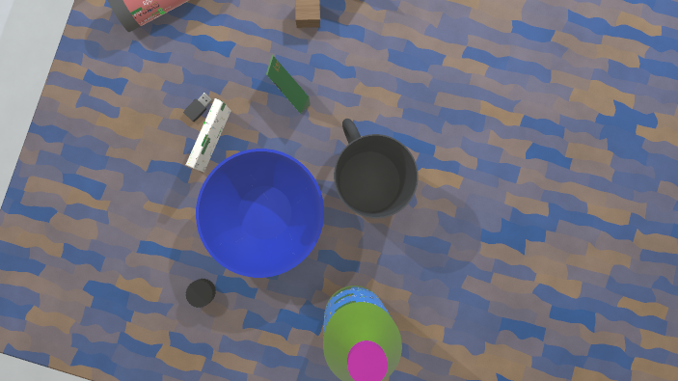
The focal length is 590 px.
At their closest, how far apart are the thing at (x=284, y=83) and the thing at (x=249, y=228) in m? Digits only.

0.064

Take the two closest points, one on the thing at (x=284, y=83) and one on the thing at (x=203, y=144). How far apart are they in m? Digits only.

0.058

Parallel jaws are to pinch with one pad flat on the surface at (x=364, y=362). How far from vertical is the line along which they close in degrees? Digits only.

0

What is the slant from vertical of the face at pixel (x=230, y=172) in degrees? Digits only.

34

